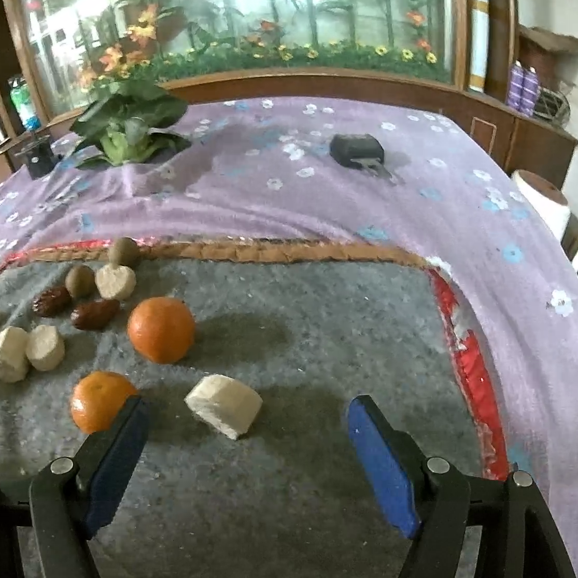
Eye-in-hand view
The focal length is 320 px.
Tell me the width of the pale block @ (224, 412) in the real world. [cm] 2.8 centimeters
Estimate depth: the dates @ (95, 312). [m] 0.179 meters
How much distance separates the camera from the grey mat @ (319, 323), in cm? 16.8 centimeters
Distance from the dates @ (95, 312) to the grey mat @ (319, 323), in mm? 131 millimeters
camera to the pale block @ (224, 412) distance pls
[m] 0.123 meters
